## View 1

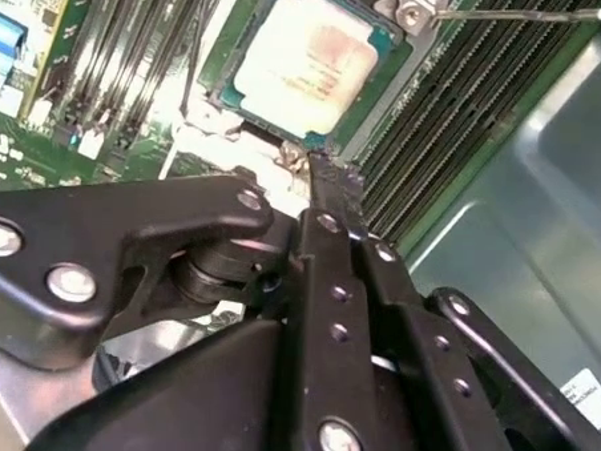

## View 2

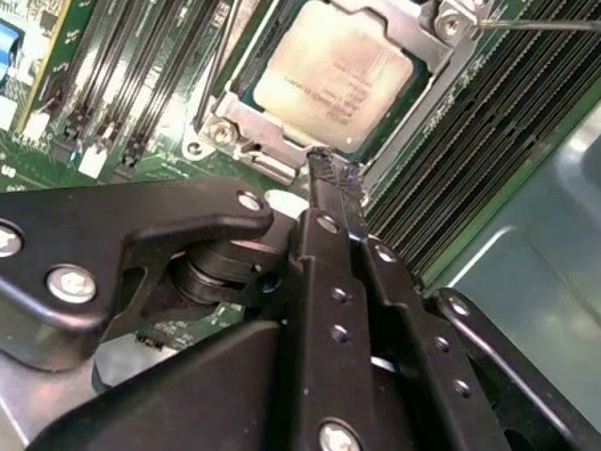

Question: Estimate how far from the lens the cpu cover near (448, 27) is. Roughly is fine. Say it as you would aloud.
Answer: One hundred seventy-two millimetres.

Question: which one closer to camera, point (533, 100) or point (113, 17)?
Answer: Point (113, 17).

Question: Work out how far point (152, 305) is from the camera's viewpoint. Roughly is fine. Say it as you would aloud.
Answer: One hundred one millimetres.

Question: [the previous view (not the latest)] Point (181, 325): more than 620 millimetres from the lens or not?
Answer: No.

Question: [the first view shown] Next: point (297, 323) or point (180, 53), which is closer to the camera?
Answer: Point (297, 323).

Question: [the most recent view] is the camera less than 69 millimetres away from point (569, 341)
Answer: No.

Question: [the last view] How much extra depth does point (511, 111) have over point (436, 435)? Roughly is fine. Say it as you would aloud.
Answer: One hundred seventeen millimetres.

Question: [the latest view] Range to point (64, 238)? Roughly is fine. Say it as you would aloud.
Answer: Seventy-six millimetres.

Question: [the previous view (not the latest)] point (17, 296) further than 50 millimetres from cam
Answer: Yes.

